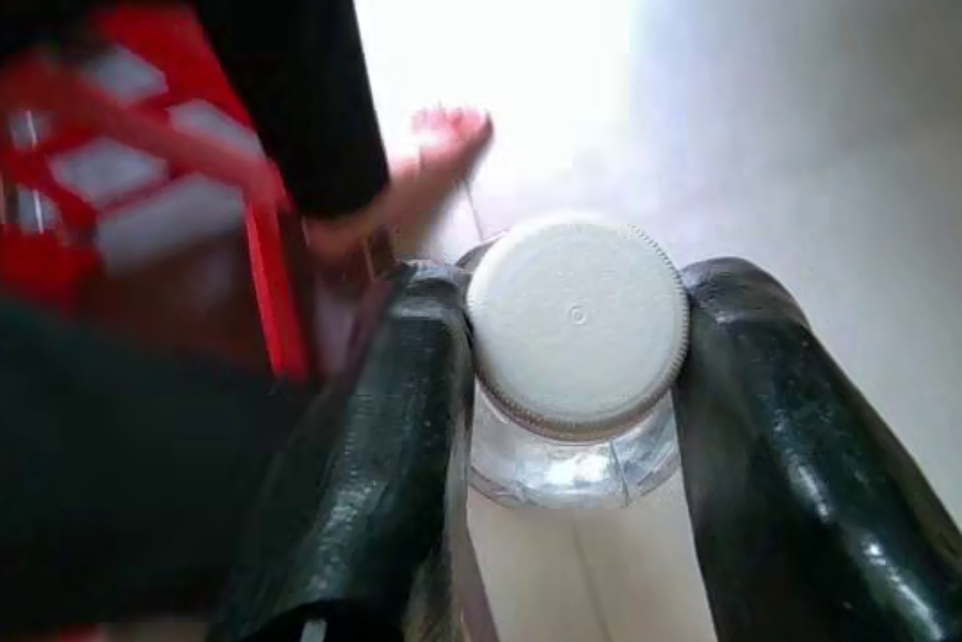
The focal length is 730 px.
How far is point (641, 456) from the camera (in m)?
0.11
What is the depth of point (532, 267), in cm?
8.9
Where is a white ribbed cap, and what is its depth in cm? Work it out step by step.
Location: (577, 297)
Endpoints: (577, 217), (577, 436)
Span in the image = 436 - 217 = 219 px
True span ≈ 2.6 cm
Depth = focal length * true span / span in the image = 730 * 2.6 / 219 = 8.7 cm
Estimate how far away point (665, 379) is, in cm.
8.4
